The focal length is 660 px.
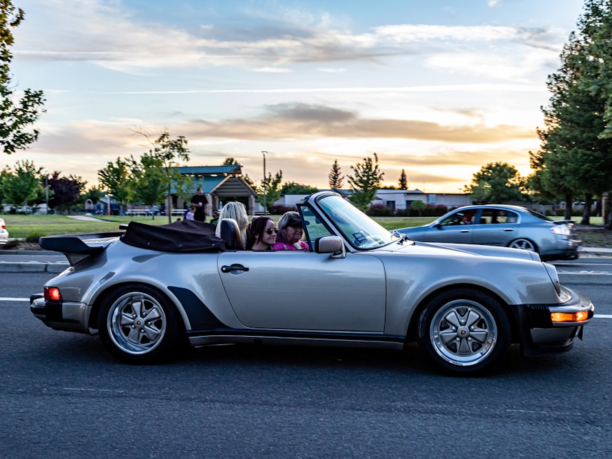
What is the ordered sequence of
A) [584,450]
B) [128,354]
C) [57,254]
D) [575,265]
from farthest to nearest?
1. [57,254]
2. [575,265]
3. [128,354]
4. [584,450]

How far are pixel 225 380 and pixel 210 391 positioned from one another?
0.99 ft

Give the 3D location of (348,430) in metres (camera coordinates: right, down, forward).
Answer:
(0.25, 1.20, 3.95)

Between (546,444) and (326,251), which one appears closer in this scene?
(546,444)

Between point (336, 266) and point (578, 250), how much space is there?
39.4 feet

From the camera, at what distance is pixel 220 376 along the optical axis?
519cm

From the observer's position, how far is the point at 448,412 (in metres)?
4.27

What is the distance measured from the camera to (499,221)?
16073 millimetres

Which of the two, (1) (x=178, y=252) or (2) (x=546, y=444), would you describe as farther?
(1) (x=178, y=252)

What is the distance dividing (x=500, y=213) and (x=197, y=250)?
39.3ft

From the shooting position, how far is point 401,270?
201 inches

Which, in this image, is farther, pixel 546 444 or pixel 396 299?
pixel 396 299

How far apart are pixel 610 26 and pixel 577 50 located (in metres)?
16.2

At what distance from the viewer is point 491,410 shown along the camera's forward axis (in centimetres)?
430

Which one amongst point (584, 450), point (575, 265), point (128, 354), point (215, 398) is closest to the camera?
point (584, 450)

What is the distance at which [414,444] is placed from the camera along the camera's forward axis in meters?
3.72

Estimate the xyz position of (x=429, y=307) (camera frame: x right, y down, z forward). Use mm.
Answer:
(937, 596, 5027)

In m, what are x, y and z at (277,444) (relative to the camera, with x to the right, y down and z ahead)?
(-0.16, 1.21, 3.74)

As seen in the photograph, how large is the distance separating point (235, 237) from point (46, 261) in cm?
1291

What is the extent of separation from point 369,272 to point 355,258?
174 millimetres

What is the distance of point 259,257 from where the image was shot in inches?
214

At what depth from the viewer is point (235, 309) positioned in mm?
5351

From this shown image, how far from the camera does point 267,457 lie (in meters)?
3.53
